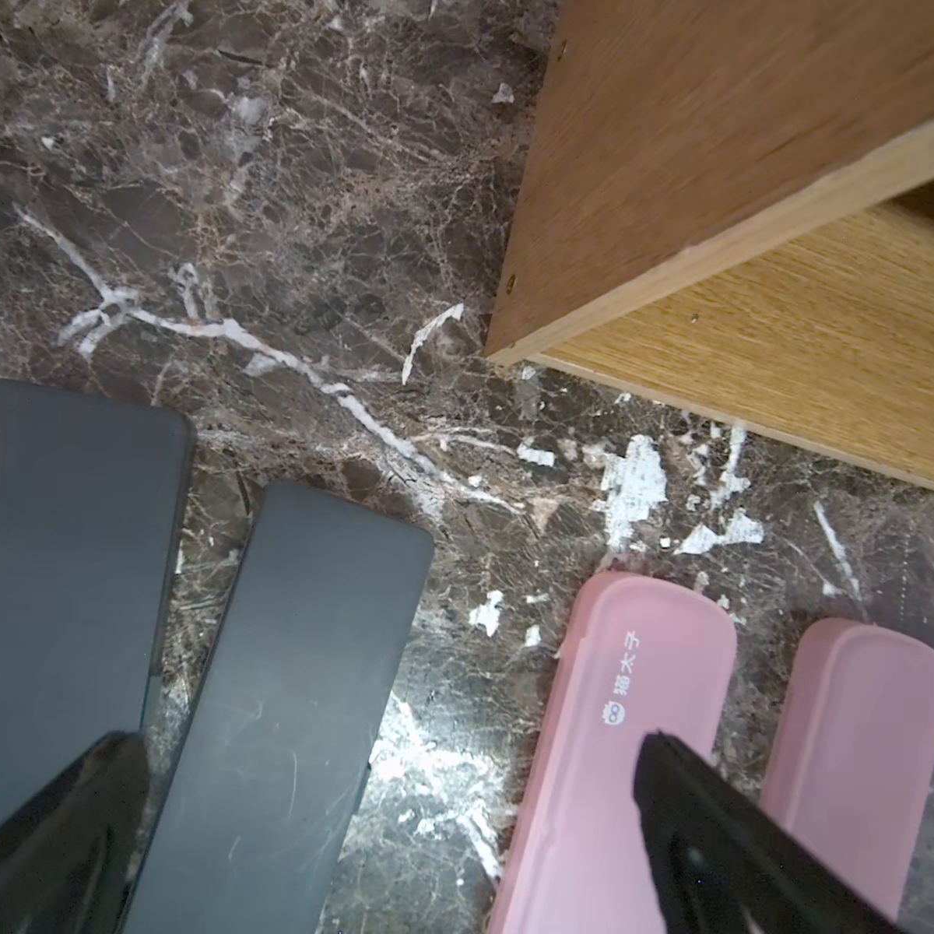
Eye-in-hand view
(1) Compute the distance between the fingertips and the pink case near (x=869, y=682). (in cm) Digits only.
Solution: 27.6
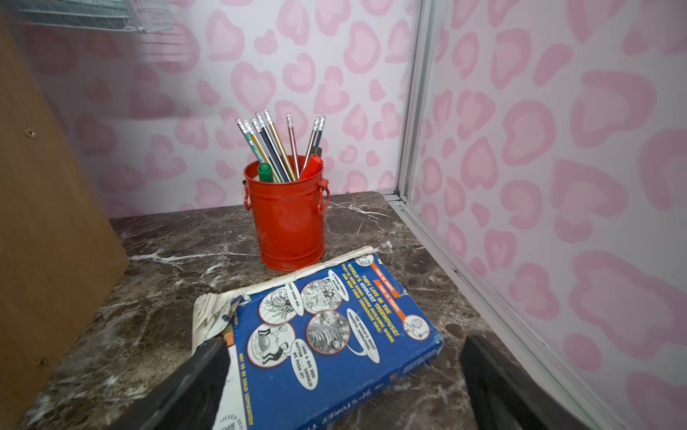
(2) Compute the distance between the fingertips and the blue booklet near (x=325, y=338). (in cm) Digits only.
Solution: 12.2
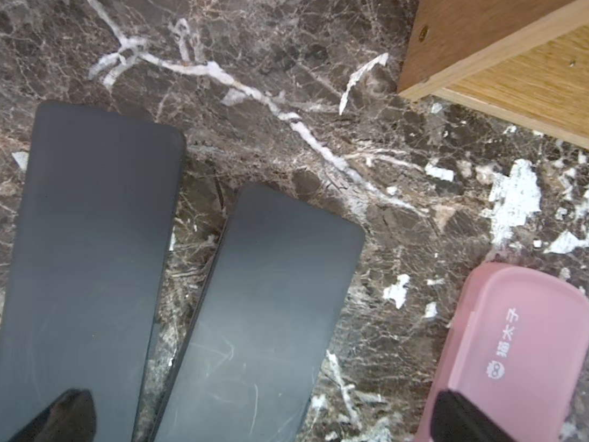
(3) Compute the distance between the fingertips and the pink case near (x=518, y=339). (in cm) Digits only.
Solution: 17.6
